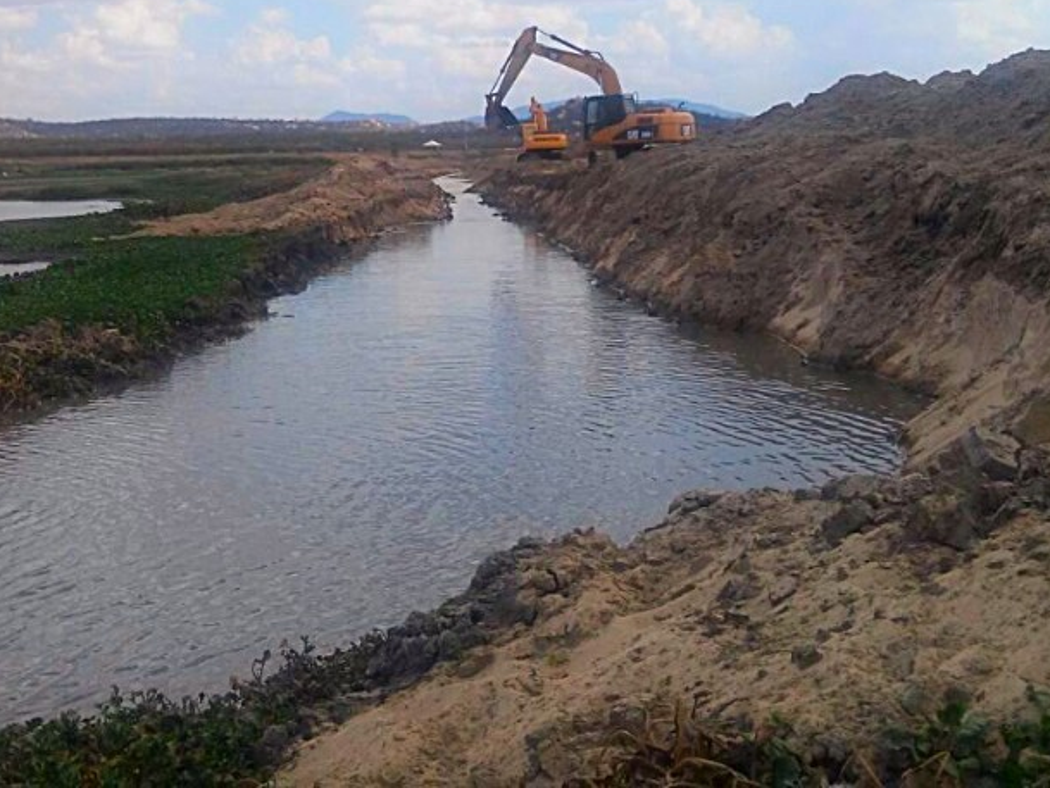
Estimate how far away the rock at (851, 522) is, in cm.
799.4
